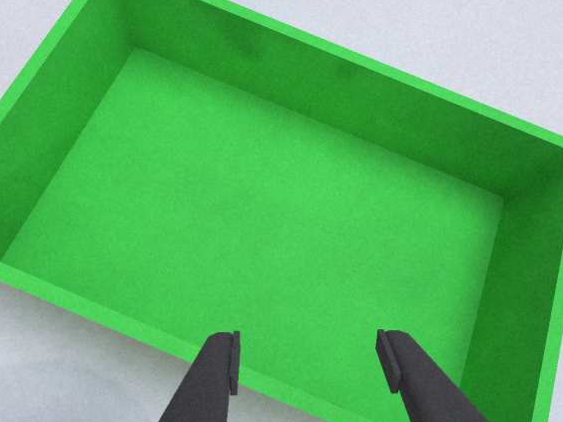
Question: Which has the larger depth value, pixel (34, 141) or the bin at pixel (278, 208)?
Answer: The bin at pixel (278, 208).

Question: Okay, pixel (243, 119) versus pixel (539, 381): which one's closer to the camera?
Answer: Pixel (539, 381).

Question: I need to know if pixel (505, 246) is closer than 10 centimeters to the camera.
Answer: Nope.

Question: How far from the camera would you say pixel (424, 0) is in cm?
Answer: 29.2 centimeters.

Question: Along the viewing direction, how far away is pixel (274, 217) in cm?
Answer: 22.7 centimeters.

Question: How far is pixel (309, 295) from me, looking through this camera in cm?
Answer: 21.7 centimeters.

